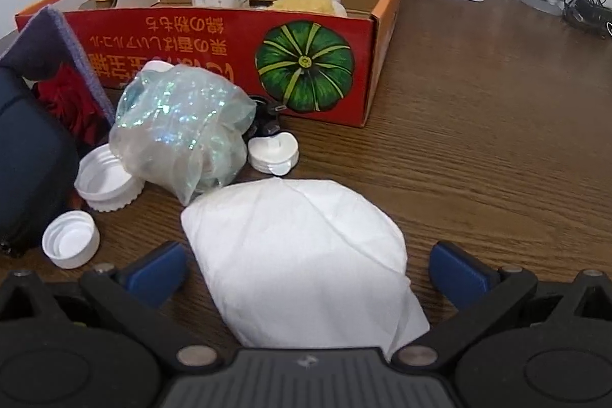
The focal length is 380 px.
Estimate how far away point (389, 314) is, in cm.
12.6
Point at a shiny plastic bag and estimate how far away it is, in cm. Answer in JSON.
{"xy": [183, 121], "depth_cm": 15.2}
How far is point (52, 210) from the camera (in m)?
0.16
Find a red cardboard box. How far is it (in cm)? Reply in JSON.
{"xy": [318, 64], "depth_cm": 21.1}
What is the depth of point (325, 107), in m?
0.23
